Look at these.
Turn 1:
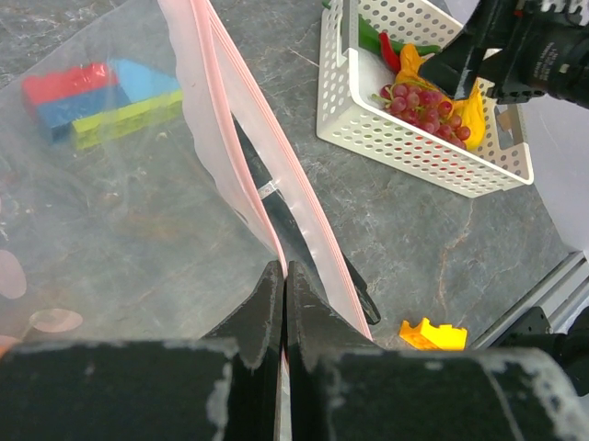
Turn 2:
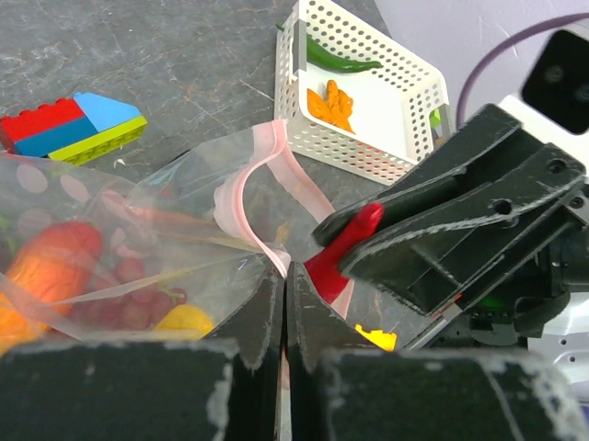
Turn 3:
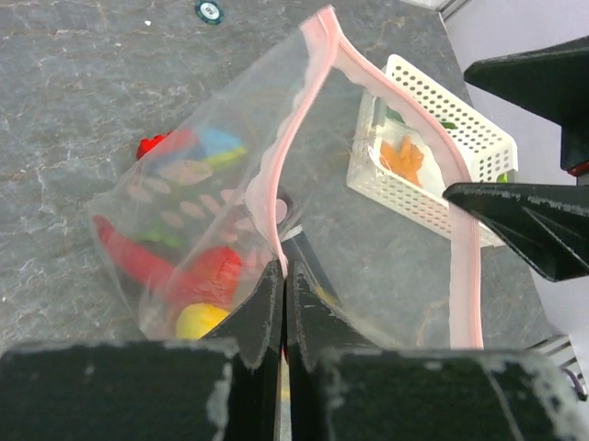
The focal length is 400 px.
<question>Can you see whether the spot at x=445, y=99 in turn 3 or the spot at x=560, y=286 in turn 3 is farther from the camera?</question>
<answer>spot at x=560, y=286 in turn 3</answer>
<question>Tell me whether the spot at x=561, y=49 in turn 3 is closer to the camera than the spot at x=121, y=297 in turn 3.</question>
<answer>Yes</answer>
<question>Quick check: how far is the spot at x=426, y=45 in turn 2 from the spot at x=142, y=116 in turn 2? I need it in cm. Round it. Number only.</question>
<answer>60</answer>
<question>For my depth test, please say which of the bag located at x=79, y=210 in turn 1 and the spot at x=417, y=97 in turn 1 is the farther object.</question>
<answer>spot at x=417, y=97 in turn 1</answer>
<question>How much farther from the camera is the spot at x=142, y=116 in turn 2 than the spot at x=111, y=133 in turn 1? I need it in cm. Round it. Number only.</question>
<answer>7</answer>
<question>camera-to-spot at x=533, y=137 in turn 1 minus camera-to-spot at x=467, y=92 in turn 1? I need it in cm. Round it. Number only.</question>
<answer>29</answer>
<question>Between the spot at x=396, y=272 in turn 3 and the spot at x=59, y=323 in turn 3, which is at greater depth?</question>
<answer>spot at x=396, y=272 in turn 3</answer>
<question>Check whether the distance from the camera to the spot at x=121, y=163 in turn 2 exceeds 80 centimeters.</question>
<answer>No</answer>
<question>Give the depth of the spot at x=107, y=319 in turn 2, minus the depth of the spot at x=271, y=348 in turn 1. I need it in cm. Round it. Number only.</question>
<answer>23</answer>
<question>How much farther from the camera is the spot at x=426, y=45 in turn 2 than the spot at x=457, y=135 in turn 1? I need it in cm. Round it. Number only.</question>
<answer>23</answer>
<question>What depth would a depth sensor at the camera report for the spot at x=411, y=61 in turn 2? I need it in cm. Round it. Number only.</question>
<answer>64</answer>
